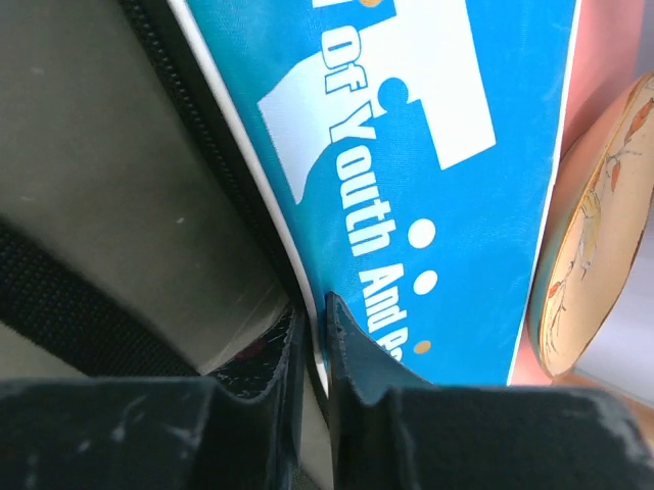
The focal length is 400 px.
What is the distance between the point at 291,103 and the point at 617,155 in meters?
0.26

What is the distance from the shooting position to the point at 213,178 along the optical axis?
118 mm

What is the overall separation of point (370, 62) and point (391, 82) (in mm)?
10

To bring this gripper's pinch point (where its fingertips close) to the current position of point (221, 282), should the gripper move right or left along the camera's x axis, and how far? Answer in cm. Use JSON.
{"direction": "left", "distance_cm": 3.1}

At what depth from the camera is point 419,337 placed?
0.18 metres

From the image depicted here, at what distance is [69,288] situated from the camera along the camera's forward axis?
0.330ft

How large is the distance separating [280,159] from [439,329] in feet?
0.37

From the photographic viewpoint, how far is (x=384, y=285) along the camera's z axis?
0.16 meters

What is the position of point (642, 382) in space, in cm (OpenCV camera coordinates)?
(45.8, 19.4, 57.5)

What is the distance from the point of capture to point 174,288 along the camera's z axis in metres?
0.12

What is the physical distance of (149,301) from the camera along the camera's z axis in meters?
0.12

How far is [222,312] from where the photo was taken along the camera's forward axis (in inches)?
5.30

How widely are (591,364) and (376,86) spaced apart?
0.68 metres

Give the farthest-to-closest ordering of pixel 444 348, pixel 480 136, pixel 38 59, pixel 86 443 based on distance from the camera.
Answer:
pixel 444 348 → pixel 480 136 → pixel 38 59 → pixel 86 443

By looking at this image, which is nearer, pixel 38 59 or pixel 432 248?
pixel 38 59

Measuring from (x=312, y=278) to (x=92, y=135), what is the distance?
76 millimetres

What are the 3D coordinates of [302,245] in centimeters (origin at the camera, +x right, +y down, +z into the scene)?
(-0.8, -0.1, 13.1)

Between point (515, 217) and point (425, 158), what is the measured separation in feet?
0.22

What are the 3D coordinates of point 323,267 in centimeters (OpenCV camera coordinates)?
(-0.1, 0.7, 13.9)

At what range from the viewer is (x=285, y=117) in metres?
0.12

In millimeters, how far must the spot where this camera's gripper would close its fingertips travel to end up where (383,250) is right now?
32

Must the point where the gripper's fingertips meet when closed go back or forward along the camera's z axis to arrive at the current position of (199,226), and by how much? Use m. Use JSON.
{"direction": "back", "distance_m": 0.029}

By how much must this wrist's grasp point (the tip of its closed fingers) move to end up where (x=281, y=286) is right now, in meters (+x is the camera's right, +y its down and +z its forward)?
(-0.013, -0.006, 0.000)

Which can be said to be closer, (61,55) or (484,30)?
(61,55)

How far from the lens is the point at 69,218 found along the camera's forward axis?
0.10 meters

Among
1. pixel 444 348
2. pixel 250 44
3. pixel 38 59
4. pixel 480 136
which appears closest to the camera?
pixel 38 59

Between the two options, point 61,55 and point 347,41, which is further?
point 347,41
